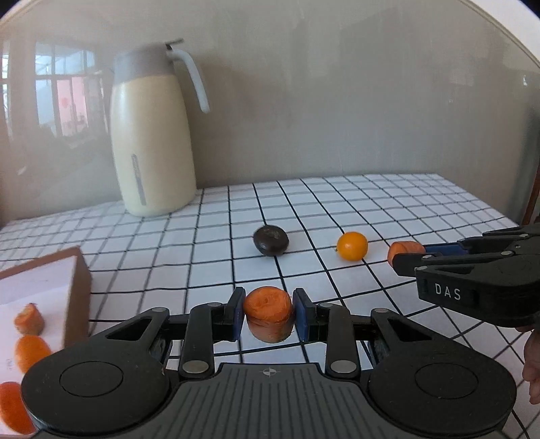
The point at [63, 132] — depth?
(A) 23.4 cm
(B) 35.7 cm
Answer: (B) 35.7 cm
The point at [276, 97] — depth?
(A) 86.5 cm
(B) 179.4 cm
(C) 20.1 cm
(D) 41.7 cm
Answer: (D) 41.7 cm
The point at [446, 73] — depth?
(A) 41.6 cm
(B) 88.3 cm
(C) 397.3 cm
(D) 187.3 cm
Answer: (A) 41.6 cm
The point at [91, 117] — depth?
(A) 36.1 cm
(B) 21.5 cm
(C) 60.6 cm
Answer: (A) 36.1 cm
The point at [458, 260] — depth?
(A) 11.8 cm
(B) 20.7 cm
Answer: (A) 11.8 cm
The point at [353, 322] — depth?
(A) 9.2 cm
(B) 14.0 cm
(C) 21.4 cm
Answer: (A) 9.2 cm
